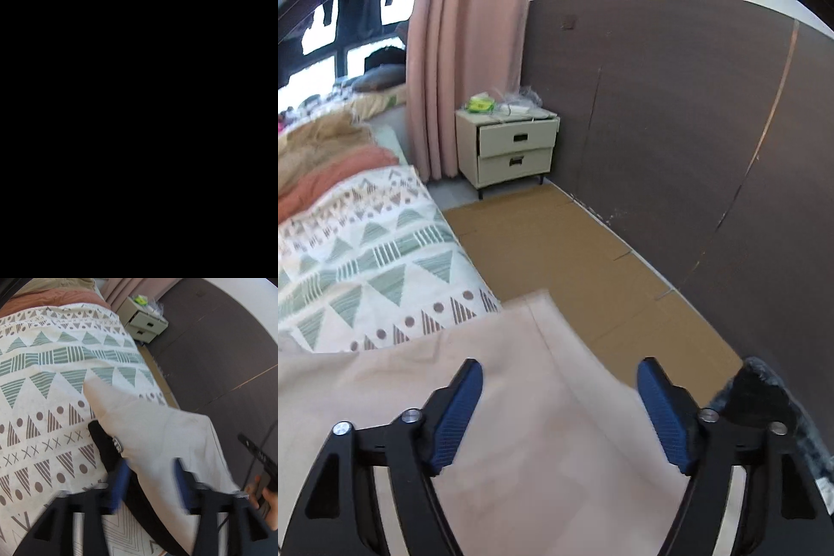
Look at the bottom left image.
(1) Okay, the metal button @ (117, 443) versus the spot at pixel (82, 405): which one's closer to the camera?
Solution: The metal button @ (117, 443).
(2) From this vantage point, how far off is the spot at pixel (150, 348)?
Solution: 135.9 cm.
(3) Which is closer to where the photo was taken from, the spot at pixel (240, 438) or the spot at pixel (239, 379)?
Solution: The spot at pixel (240, 438).
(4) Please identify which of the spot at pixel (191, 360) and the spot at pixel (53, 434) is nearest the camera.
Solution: The spot at pixel (53, 434).
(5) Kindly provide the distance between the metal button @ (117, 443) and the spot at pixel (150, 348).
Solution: 146.2 cm.
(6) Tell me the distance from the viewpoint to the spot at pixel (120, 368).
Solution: 37.0 cm.
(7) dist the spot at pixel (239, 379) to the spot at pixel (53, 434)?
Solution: 114.3 cm.
